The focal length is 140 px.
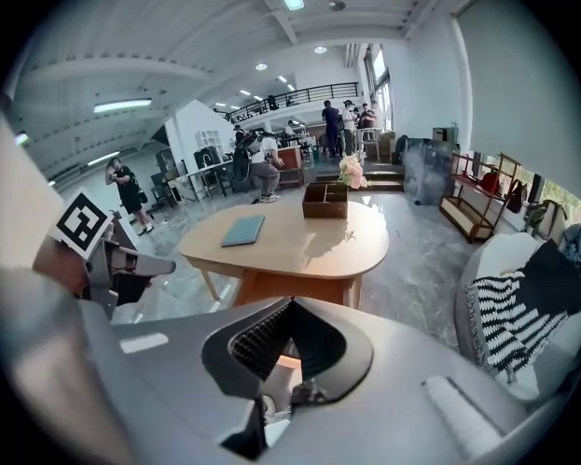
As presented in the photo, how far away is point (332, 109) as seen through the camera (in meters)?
2.90

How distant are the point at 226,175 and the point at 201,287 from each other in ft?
9.89

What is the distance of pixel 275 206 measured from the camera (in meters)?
0.78

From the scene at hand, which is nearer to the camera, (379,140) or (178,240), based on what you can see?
(178,240)

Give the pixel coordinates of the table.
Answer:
(300, 238)

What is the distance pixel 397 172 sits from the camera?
1.87 metres

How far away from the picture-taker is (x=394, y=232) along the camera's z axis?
1056 millimetres

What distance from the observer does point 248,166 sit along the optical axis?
1747 millimetres

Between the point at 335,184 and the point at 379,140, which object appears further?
the point at 379,140

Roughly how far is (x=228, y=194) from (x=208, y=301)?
2907mm

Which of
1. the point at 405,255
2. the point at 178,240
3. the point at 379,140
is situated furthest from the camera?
the point at 379,140

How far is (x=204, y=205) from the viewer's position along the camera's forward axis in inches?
112.45

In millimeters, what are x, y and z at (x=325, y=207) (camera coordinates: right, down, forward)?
(144, -100, 557)

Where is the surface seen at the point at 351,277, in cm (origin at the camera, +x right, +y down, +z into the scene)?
(15.5, 11.7, 33.8)

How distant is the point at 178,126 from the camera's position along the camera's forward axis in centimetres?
269.6

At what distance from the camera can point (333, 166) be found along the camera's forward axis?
105.26 inches

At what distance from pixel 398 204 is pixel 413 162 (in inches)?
23.16

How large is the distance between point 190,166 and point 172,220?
190.5 cm
